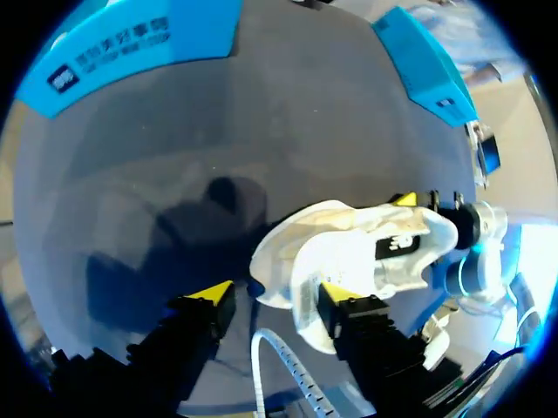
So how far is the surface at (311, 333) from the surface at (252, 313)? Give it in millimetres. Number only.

117

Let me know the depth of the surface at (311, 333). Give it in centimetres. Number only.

11.5

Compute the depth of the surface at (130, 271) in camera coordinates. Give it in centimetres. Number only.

16.4

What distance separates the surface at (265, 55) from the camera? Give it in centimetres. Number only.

19.8

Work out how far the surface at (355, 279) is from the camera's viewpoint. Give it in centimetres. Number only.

13.6

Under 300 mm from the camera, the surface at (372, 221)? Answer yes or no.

Yes

